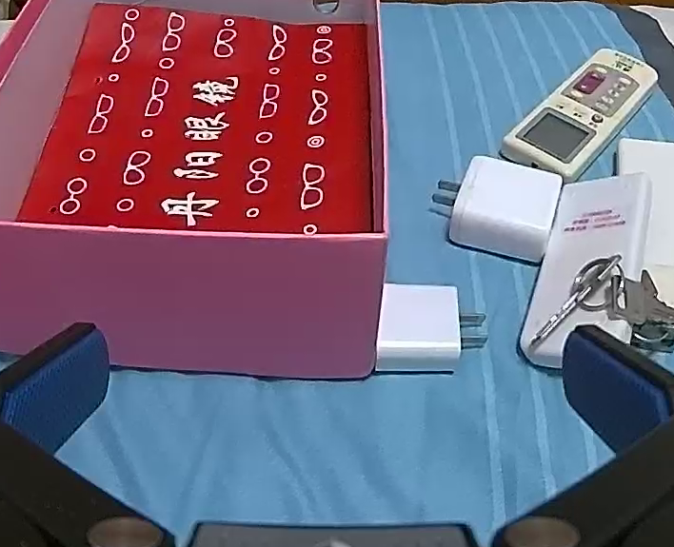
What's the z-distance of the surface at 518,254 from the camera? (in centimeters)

38.6

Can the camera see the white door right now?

no

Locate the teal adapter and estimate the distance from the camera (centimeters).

teal adapter not visible

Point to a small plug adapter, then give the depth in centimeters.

420,330, 34.3 cm

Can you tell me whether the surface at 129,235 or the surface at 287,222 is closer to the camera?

surface at 129,235

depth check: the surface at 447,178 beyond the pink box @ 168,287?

yes

